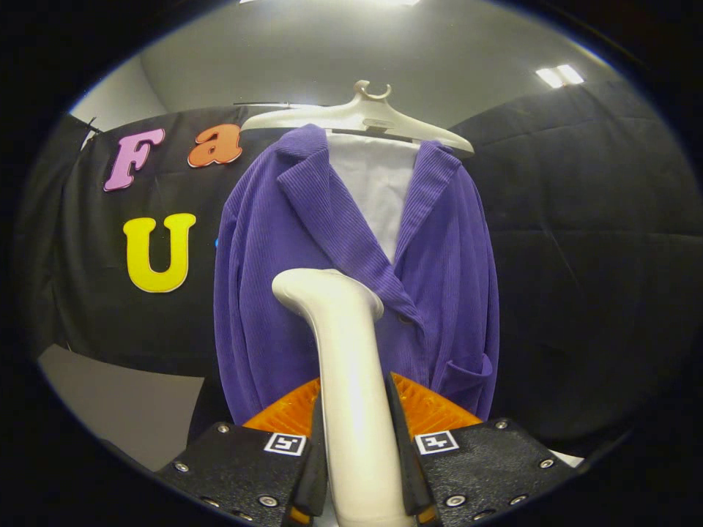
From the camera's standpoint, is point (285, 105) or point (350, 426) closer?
point (350, 426)

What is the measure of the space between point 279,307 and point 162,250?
72.5 cm

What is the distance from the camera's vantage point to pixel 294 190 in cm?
22.6

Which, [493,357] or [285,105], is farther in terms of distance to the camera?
[285,105]

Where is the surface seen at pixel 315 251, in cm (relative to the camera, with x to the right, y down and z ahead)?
(-3.7, -1.4, 24.4)

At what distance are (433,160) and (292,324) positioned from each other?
28.5cm

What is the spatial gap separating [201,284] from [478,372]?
824mm

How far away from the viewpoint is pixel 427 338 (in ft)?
0.856

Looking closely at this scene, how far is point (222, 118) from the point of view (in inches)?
28.29

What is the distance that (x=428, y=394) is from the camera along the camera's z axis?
102 millimetres

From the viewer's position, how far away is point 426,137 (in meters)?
0.316

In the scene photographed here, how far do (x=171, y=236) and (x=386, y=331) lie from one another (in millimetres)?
807

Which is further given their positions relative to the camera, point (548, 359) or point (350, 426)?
point (548, 359)

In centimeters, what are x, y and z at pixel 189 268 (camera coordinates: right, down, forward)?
(-55.6, 1.2, 69.0)

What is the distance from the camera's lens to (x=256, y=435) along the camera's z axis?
6.0 centimetres

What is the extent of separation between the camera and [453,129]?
2.848ft

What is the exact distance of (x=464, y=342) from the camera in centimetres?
27.6

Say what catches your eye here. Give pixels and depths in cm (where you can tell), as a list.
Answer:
- bright ceiling light (559, 75)
- white panel (376, 191): 27.6 cm
- purple corduroy jacket (268, 327): 23.1 cm
- garment steamer (344, 350): 12.1 cm
- white plastic hanger (359, 116)
